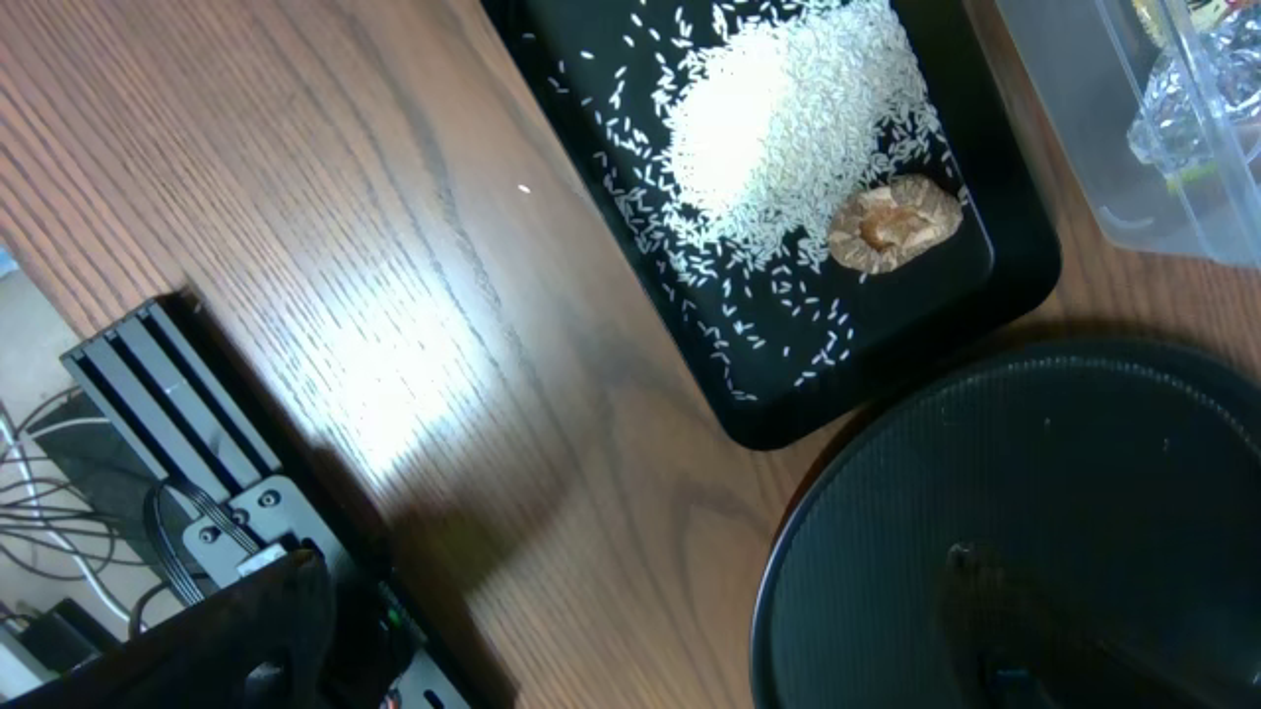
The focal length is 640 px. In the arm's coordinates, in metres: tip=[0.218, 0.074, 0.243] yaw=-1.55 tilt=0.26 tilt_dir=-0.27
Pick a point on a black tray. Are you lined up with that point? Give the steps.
Black tray: at (921, 308)
Spot straight below the gripper: (597, 321)
Error right in the picture: about 0.176 m
Error up in the picture: about 0.008 m
Picture right, in the arm's axes = (cos(yaw), sin(yaw)) = (cos(-1.55), sin(-1.55)) = (0.021, -1.000)
Picture up, in the arm's axes = (-sin(yaw), cos(yaw)) = (1.000, 0.021)
Move = error right * picture right + error up * picture up = 0.176 * (0.021, -1.000) + 0.008 * (1.000, 0.021) = (0.012, -0.176) m
New position = tip + move = (0.218, 0.074) + (0.012, -0.176) = (0.230, -0.102) m
Distance to move = sqrt(0.012^2 + (-0.176)^2) = 0.176 m
Lined up (within 0.02 m)? 0.176 >= 0.02, so no
